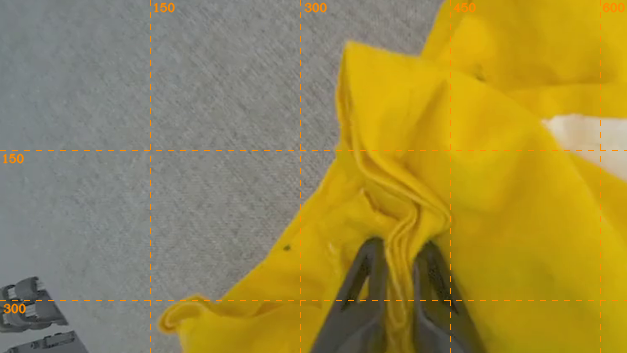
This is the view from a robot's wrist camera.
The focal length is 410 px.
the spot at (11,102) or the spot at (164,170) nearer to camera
spot at (164,170)
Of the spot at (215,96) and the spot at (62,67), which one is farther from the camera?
spot at (62,67)
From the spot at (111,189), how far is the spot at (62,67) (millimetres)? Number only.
49
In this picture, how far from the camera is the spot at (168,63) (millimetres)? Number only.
146
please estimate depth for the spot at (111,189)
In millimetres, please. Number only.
156
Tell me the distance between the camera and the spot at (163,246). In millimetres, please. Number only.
145
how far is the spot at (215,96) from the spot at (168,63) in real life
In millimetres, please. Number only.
21
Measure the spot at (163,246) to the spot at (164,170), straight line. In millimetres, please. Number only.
25
